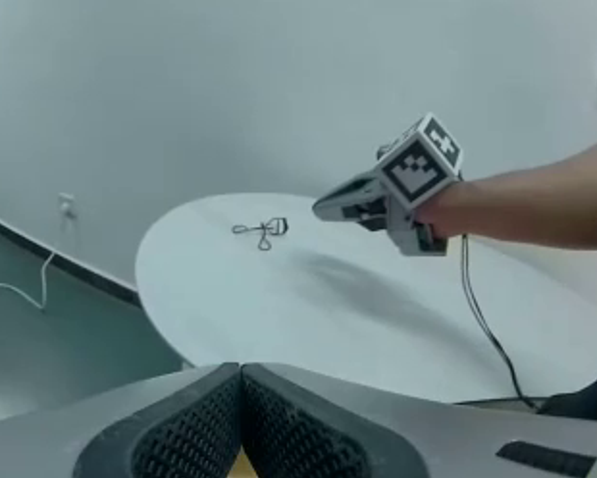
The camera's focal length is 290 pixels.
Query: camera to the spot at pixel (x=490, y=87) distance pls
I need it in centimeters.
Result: Around 66.8 centimeters
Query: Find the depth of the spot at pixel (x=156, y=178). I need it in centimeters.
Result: Around 92.1 centimeters
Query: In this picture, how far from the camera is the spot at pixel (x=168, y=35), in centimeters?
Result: Around 70.4 centimeters
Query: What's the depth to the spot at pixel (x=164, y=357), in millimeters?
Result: Around 1077 millimeters
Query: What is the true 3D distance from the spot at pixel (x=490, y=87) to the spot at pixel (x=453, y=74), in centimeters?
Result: Around 10.5 centimeters
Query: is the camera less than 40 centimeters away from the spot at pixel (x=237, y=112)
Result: No
